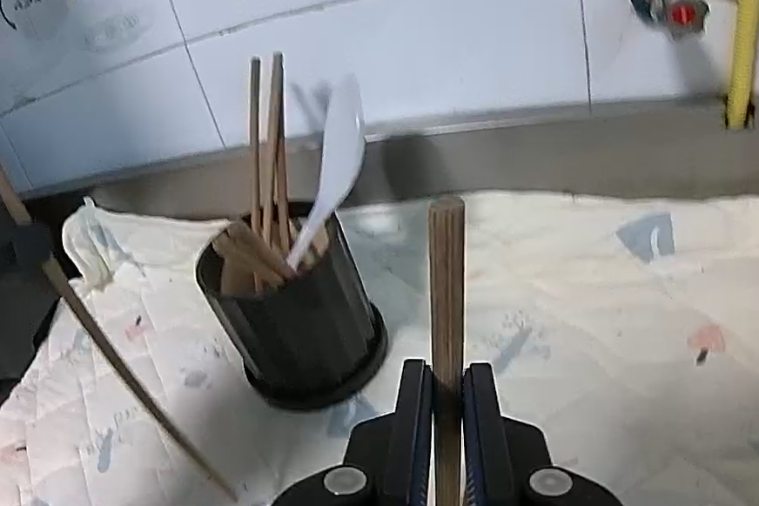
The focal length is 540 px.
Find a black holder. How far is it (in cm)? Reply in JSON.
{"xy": [311, 340], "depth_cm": 32.9}
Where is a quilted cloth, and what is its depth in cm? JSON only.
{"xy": [736, 356], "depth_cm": 31.6}
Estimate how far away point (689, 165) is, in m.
0.400
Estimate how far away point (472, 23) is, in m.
0.382
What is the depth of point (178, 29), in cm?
40.4
